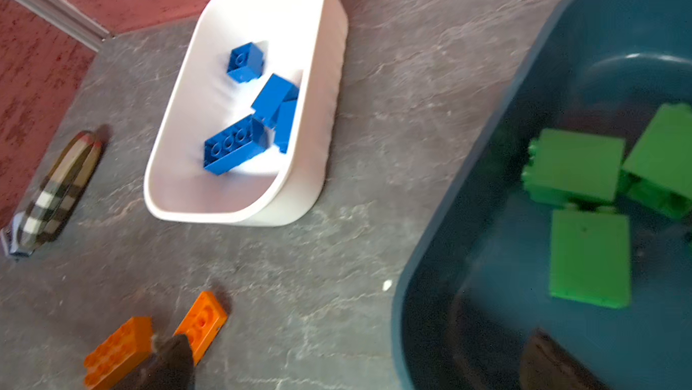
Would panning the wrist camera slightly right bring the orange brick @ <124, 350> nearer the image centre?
No

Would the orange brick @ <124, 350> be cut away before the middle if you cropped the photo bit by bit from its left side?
Yes

